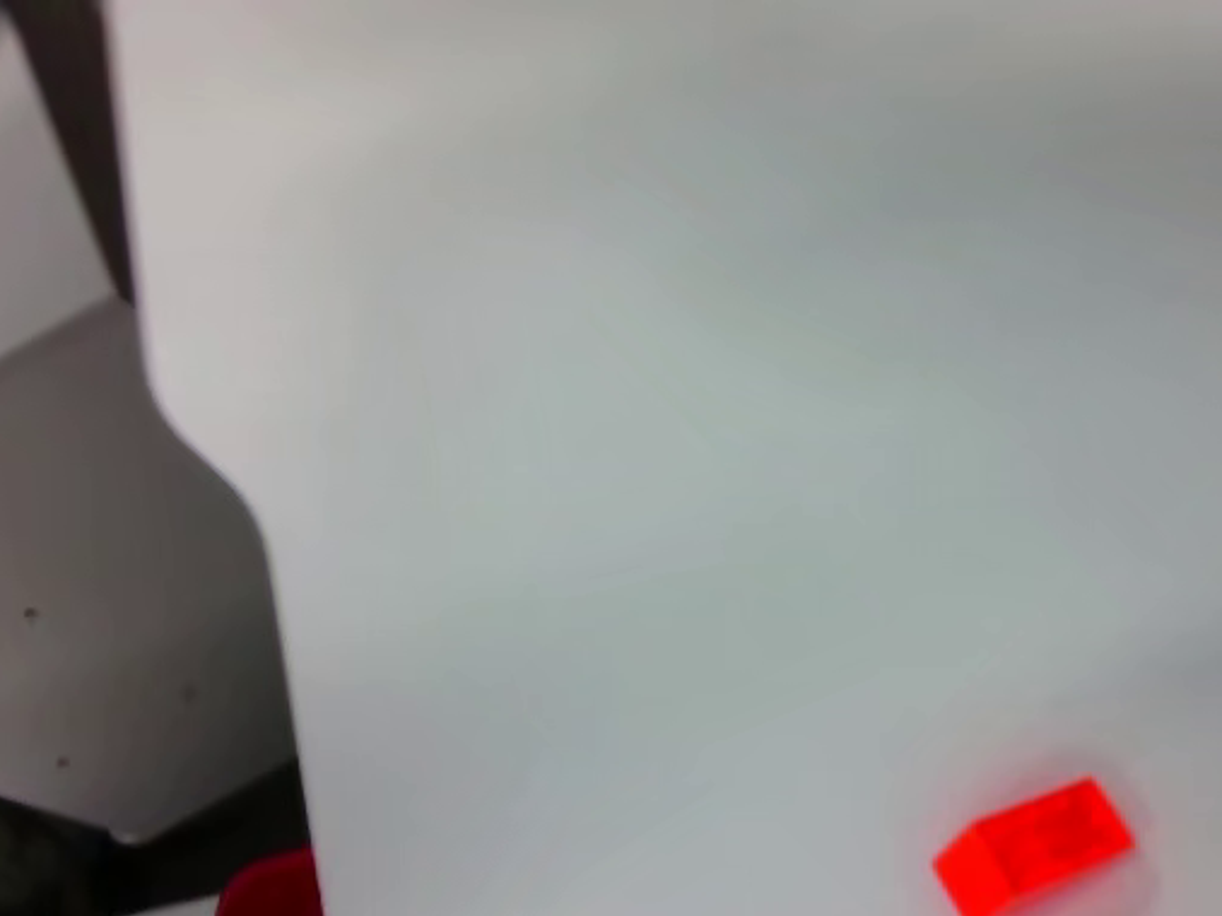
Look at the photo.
Ignore everything else; how wide is the red block at 1032,849? In inches, please. Answer: 0.6 inches
Measure longest side of the red block at 1032,849. In inches, please. Answer: 1.4 inches
Depth reading at the red block at 1032,849? In inches, please. Answer: 10.7 inches
